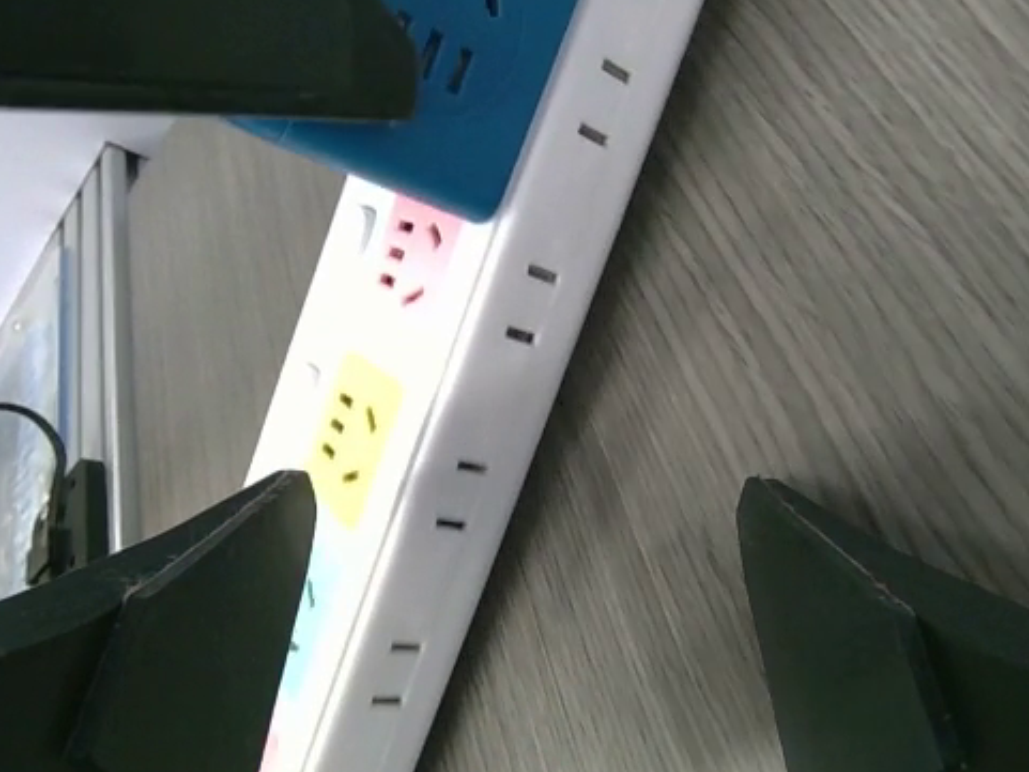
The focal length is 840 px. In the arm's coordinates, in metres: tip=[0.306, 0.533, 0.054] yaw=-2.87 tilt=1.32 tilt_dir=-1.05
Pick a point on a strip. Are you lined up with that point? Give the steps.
Strip: at (493, 394)
Going straight down, the gripper lands at: (633, 520)
Gap right in the picture ~ -0.012 m
Gap up in the picture ~ 0.023 m
Picture right, in the arm's axes = (cos(yaw), sin(yaw)) = (cos(-2.87), sin(-2.87)) = (-0.963, -0.268)
Picture up, in the arm's axes = (-sin(yaw), cos(yaw)) = (0.268, -0.963)
Move = gap right * picture right + gap up * picture up = -0.012 * (-0.963, -0.268) + 0.023 * (0.268, -0.963) = (0.018, -0.019) m
Target = tip + move = (0.306, 0.533) + (0.018, -0.019) = (0.324, 0.514) m
Distance to move = sqrt(0.018**2 + (-0.019)**2) = 0.026 m
Lined up (within 0.02 m)? 0.026 >= 0.02, so no
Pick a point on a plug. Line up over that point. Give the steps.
Plug: at (461, 31)
Going straight down, the gripper lands at: (633, 520)
Gap right in the picture ~ 0.017 m (measured parallel to the ground, though from here the point appears left of the landing spot)
Gap up in the picture ~ 0.070 m
Picture right, in the arm's axes = (cos(yaw), sin(yaw)) = (cos(-2.87), sin(-2.87)) = (-0.963, -0.268)
Picture up, in the arm's axes = (-sin(yaw), cos(yaw)) = (0.268, -0.963)
Move = gap right * picture right + gap up * picture up = 0.017 * (-0.963, -0.268) + 0.070 * (0.268, -0.963) = (0.002, -0.072) m
Target = tip + move = (0.306, 0.533) + (0.002, -0.072) = (0.308, 0.461) m
Distance to move = sqrt(0.002**2 + (-0.072)**2) = 0.072 m
Lined up before the move (within 0.02 m)? 0.072 >= 0.02, so no
